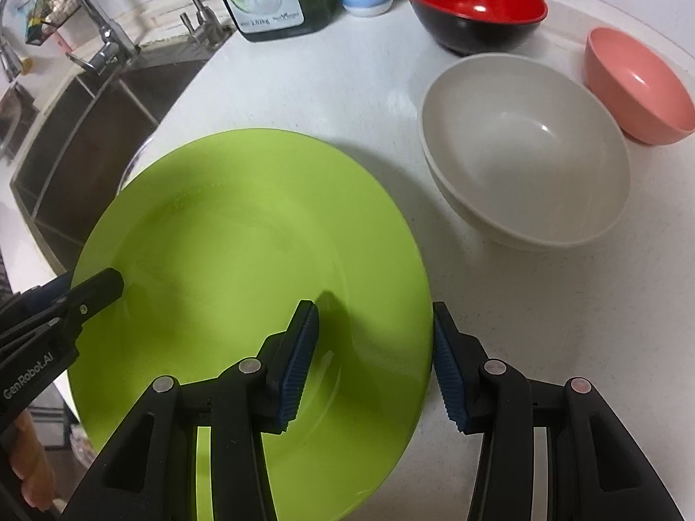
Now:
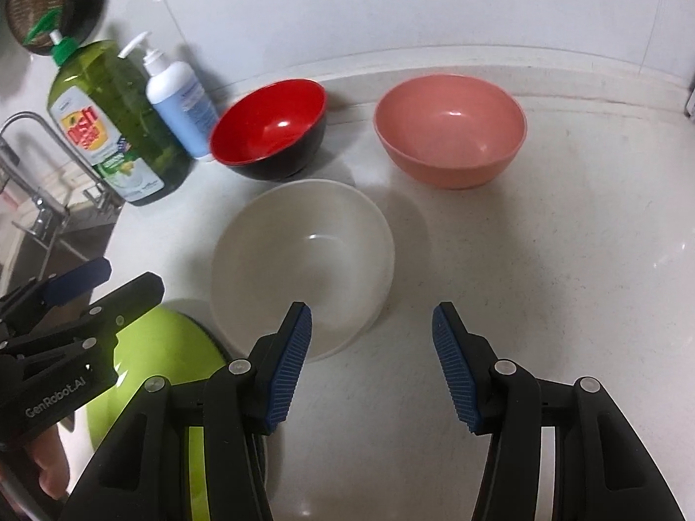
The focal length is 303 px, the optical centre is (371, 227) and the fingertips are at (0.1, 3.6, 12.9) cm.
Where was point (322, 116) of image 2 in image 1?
[538, 20]
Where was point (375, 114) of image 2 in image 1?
[590, 38]
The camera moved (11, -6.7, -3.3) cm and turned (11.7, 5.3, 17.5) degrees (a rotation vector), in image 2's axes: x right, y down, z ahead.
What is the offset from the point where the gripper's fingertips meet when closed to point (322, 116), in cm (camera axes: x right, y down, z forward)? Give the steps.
Match in image 1: (538, 20)
Lens distortion: too large to triangulate
Estimated depth ≈ 24.2 cm
Right of the camera ≈ -4.1 cm
Down from the camera ≈ -9.4 cm
Offset = (right, down, depth) − fingertips = (-4.1, -9.4, 24.2) − (0.1, 3.6, 12.9) = (-4.2, -13.0, 11.3) cm
Between the fingers? no
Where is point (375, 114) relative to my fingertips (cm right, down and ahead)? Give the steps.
Match in image 1: (590, 38)
Lens distortion: too large to triangulate
Estimated depth ≈ 24.0 cm
Right of the camera ≈ 0.4 cm
Down from the camera ≈ -9.4 cm
Offset = (right, down, depth) − fingertips = (0.4, -9.4, 24.0) − (0.1, 3.6, 12.9) = (0.3, -13.0, 11.1) cm
Between the fingers? no
